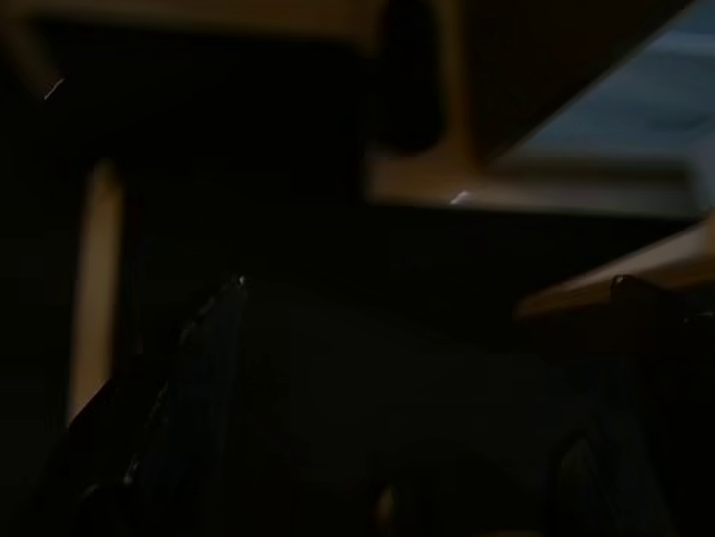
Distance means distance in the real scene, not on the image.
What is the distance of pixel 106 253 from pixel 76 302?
5.4 cm

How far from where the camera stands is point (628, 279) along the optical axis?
0.104 meters

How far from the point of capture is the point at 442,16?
762mm

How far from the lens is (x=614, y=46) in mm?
431

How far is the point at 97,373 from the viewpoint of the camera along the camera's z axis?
0.611m

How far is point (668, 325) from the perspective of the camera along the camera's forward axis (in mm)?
90

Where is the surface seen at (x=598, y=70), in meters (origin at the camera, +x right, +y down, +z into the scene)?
(0.183, -0.150, 0.455)

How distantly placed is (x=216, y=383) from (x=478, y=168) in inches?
26.71

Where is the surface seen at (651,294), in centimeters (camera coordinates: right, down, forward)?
(4.6, 0.4, 9.6)

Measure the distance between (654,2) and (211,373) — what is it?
40.5 cm

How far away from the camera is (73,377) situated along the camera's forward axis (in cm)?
60.5

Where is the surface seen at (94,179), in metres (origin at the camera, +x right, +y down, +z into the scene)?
(-0.260, -0.089, 0.631)

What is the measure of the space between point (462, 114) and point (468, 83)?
1.63 inches

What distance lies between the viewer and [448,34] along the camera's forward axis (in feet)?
2.490

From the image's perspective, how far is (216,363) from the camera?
9.3 cm

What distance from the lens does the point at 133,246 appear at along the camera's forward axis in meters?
0.630
